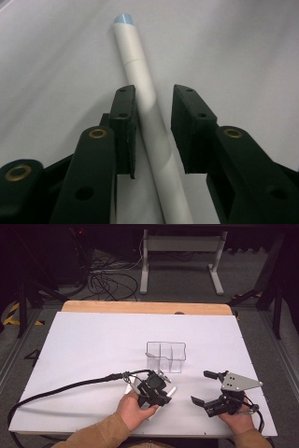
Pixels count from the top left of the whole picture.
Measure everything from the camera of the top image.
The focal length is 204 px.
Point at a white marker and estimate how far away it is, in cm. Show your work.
Location: (143, 93)
Edge pixels: (141, 123), (162, 117)
Span in the image = √((162 − 141)² + (123 − 117)²) = 22 px
Actual span ≈ 1.1 cm
Depth = focal length × actual span / span in the image = 204 × 1.1 / 22 = 10.2 cm
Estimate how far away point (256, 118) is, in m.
0.130
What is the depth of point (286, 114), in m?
0.136
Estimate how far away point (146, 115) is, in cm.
9.8
